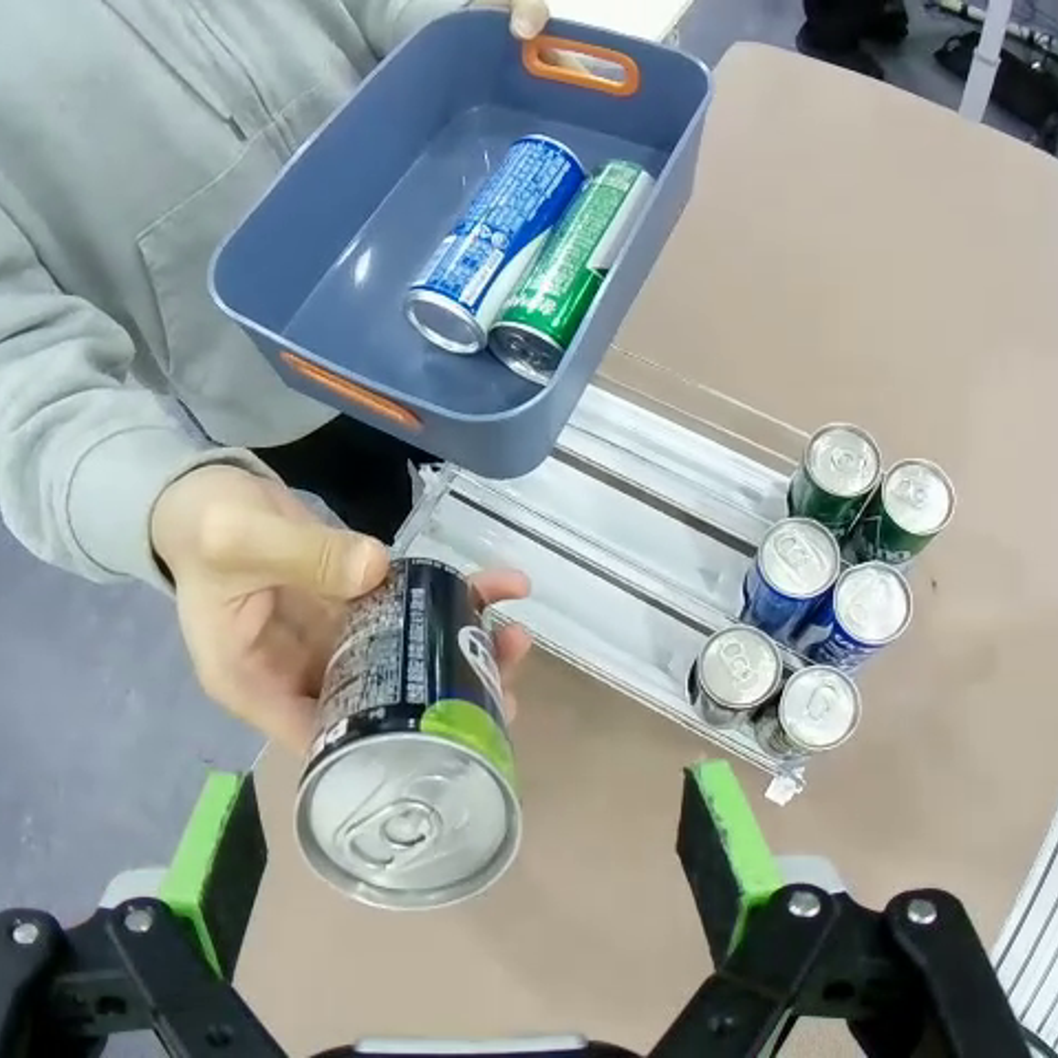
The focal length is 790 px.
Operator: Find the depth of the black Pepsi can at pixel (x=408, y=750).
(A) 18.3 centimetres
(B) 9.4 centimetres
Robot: A
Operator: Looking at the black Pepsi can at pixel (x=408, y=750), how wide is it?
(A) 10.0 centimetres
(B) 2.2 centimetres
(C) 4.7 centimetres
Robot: C
